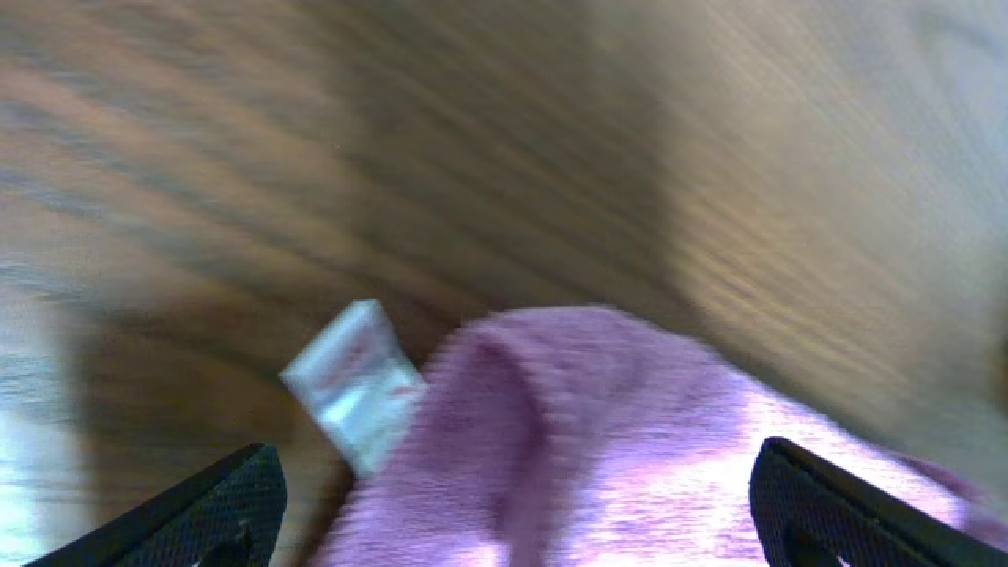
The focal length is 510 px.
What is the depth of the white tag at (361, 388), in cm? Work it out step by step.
Actual size ≈ 2.3 cm
Edges: (317, 423), (404, 355)
Size in pixels = √((404 − 317)² + (423 − 355)²) = 110 px
Distance from the camera = focal length × actual size ÷ size in pixels = 510 × 2.3 ÷ 110 = 10.7 cm
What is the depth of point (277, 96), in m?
0.10
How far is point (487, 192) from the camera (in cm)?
12.7
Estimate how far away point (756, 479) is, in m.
0.09
